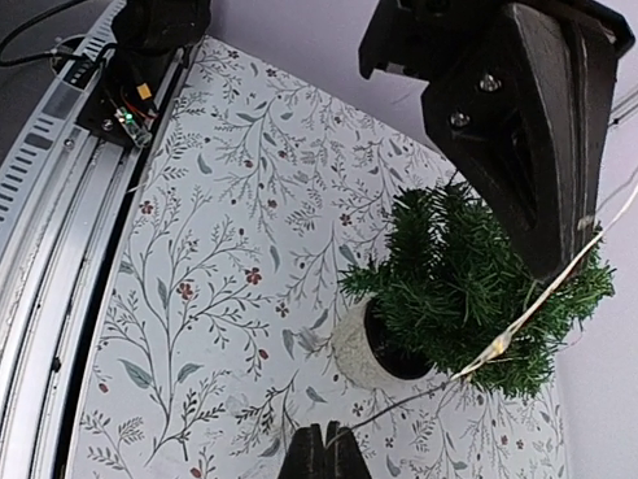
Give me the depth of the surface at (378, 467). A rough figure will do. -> about 42 centimeters
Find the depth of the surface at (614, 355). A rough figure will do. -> about 62 centimeters
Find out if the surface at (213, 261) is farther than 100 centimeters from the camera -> no
